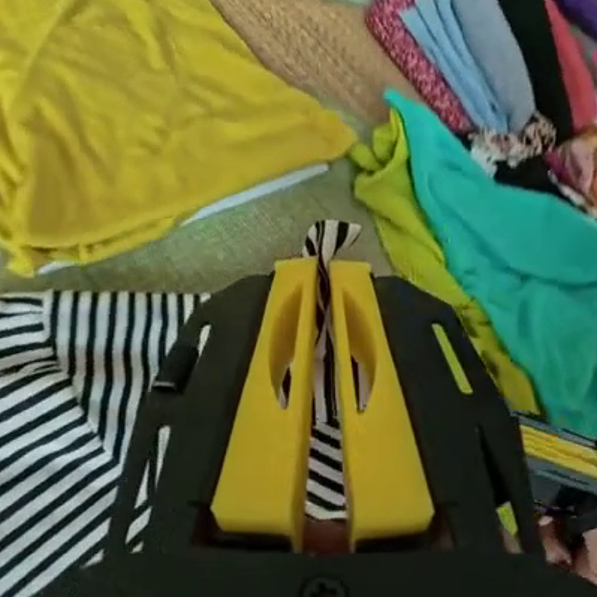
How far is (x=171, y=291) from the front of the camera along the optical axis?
338mm

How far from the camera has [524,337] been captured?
1.732 feet

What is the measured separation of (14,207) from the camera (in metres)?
0.24

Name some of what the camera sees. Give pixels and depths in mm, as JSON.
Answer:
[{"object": "folded yellow garment", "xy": [95, 72], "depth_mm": 324}]

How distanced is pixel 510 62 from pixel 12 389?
3.589 ft

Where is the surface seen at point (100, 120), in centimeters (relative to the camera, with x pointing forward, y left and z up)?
(30.3, 16.2, 14.2)

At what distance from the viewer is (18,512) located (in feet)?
0.65

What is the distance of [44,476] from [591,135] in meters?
1.39

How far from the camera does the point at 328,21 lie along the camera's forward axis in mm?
861

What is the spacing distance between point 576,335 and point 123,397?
63.3 centimetres

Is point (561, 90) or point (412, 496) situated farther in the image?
point (561, 90)

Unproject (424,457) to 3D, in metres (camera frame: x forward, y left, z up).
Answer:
(0.071, -0.022, -0.029)

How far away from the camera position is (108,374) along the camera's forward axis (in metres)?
0.27

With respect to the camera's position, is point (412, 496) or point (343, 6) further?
point (343, 6)

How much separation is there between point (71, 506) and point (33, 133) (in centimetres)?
25.1

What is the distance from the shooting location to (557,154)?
0.91 m

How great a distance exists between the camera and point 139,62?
0.37 meters

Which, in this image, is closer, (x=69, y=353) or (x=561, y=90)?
(x=69, y=353)
